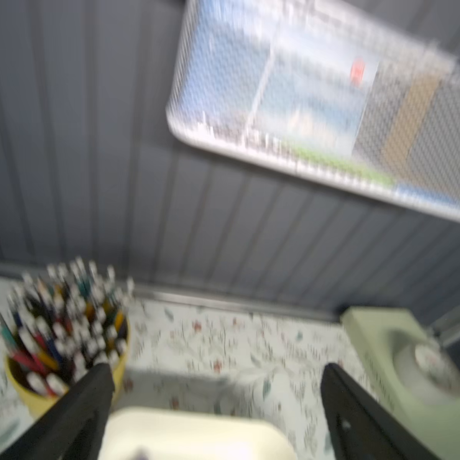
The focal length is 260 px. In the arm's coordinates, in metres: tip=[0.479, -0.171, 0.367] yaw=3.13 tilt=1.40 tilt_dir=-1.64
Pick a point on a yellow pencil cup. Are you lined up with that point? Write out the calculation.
Yellow pencil cup: at (37, 403)
Where the gripper would land, going straight down: below the picture
Offset right in the picture ≈ -0.105 m
Offset up in the picture ≈ 0.054 m
Picture right, in the arm's axes = (cos(yaw), sin(yaw)) = (cos(3.13), sin(3.13)) = (-1.000, 0.012)
Picture up, in the arm's axes = (-sin(yaw), cos(yaw)) = (-0.012, -1.000)
Move = offset right × picture right + offset up × picture up = -0.105 × (-1.000, 0.012) + 0.054 × (-0.012, -1.000) = (0.104, -0.055) m
Target = tip + move = (0.479, -0.171) + (0.104, -0.055) = (0.583, -0.226) m
Distance to move = √(0.104² + (-0.055)²) = 0.118 m
Lined up (within 0.02 m)? 0.118 ≥ 0.02, so no
